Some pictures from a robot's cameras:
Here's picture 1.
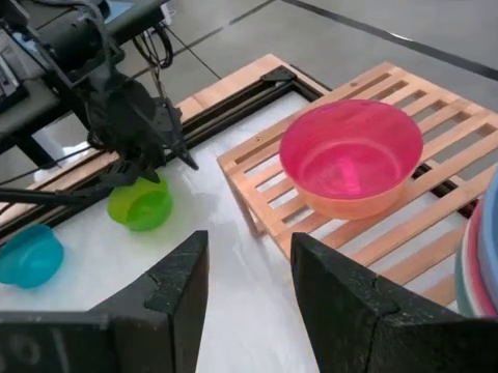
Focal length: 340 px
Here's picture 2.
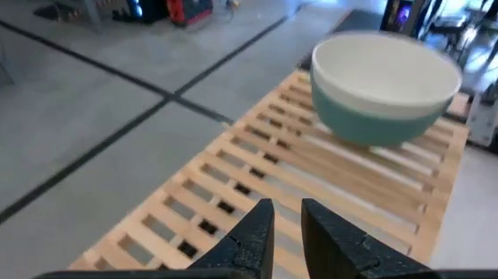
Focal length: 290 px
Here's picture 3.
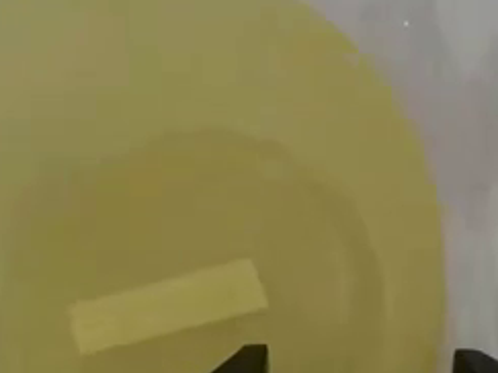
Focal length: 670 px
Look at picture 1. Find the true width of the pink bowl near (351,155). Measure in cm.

11.6 cm

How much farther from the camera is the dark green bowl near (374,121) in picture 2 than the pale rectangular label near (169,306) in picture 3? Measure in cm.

11.5 cm

